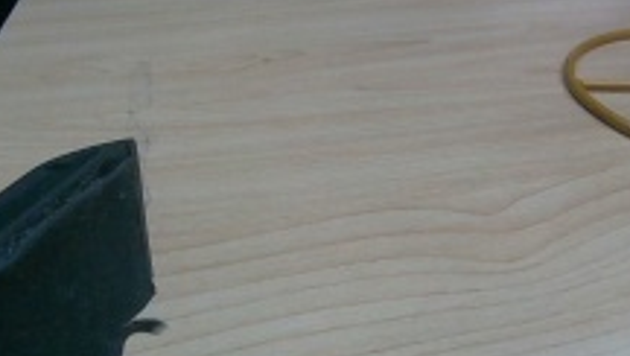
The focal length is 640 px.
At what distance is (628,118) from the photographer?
27.1 cm

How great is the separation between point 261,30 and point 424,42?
3.84 inches

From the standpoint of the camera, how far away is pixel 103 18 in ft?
1.32

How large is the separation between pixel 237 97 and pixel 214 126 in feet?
0.10

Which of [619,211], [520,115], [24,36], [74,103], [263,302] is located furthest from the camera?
[24,36]

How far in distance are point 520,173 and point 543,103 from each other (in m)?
0.07

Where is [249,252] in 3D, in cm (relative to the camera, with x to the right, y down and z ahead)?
(-2.0, 2.4, 21.0)

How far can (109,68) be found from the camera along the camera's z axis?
1.111ft

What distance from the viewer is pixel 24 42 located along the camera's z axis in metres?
0.37

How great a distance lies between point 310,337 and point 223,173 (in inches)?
3.57

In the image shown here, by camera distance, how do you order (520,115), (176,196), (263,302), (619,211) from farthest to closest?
(520,115) → (176,196) → (619,211) → (263,302)

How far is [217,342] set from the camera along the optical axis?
179 millimetres

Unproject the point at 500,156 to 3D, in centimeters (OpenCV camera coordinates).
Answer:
(7.5, -0.9, 25.0)

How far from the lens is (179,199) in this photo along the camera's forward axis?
0.777 ft

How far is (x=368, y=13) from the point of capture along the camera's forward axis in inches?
15.82

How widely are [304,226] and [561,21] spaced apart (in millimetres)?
253

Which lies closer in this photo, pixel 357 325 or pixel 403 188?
pixel 357 325

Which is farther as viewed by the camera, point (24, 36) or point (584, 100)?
point (24, 36)

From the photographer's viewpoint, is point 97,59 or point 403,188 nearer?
point 403,188

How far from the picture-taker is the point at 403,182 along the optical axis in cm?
23.8

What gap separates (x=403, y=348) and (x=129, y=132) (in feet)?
0.53

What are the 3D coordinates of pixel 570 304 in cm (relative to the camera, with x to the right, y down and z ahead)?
(7.5, 3.7, 18.0)

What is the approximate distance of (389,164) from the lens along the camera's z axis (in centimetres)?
24.8
